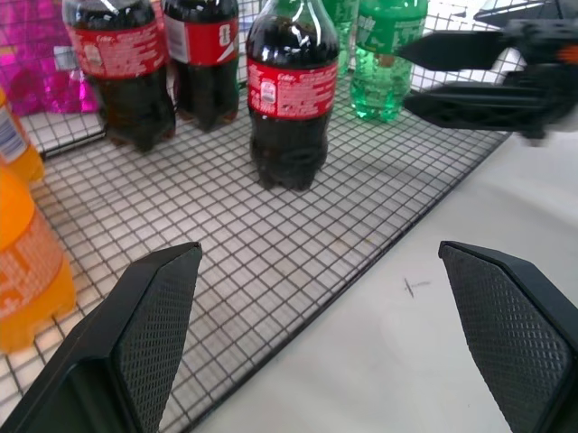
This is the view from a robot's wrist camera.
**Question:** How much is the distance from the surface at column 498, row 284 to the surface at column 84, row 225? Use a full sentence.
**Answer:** The segment joining the surface at column 498, row 284 and the surface at column 84, row 225 has a length of 10.4 in.

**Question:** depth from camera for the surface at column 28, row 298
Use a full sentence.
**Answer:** The scene depth at the surface at column 28, row 298 is 6.8 in.

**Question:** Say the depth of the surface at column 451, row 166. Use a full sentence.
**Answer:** The surface at column 451, row 166 lies at roughly 12.7 in from the camera.

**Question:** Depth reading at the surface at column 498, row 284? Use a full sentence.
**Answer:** The distance between the lens and the surface at column 498, row 284 is 3.0 in.

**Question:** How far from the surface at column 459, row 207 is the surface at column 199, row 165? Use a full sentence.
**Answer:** The surface at column 199, row 165 and the surface at column 459, row 207 sit about 8.6 in from each other.

